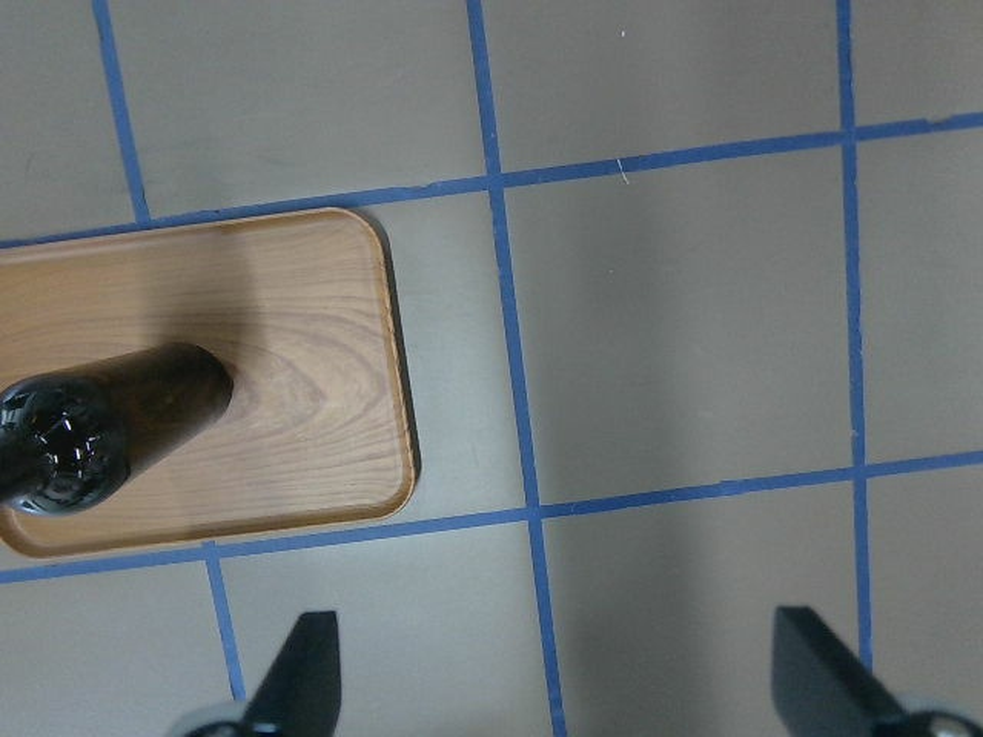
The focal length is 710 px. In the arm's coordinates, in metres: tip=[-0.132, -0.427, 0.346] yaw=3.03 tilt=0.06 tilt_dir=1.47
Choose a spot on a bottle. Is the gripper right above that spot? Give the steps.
Bottle: at (94, 436)
Going straight down, the gripper lands at: (513, 371)
Gap right in the image ≈ -0.207 m
Gap up in the image ≈ -0.003 m
Image right, in the arm's axes = (cos(yaw), sin(yaw)) = (cos(3.03), sin(3.03)) = (-0.994, 0.111)
Image up, in the arm's axes = (-sin(yaw), cos(yaw)) = (-0.111, -0.994)
Move = gap right · image right + gap up · image up = -0.207 · (-0.994, 0.111) + (-0.003) · (-0.111, -0.994) = (0.206, -0.020) m
Goal = tip + move = (-0.132, -0.427) + (0.206, -0.020) = (0.074, -0.447) m
Distance to move = √(0.206² + (-0.020)²) = 0.207 m
Lined up (within 0.02 m)? 0.207 ≥ 0.02, so no
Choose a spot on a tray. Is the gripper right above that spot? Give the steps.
Tray: at (306, 307)
Going straight down, the gripper lands at: (513, 371)
Gap right in the image ≈ -0.143 m
Gap up in the image ≈ 0.047 m
Image right, in the arm's axes = (cos(yaw), sin(yaw)) = (cos(3.03), sin(3.03)) = (-0.994, 0.111)
Image up, in the arm's axes = (-sin(yaw), cos(yaw)) = (-0.111, -0.994)
Move = gap right · image right + gap up · image up = -0.143 · (-0.994, 0.111) + 0.047 · (-0.111, -0.994) = (0.137, -0.063) m
Goal = tip + move = (-0.132, -0.427) + (0.137, -0.063) = (0.005, -0.490) m
Distance to move = √(0.137² + (-0.063)²) = 0.151 m
Lined up (within 0.02 m)? 0.151 ≥ 0.02, so no
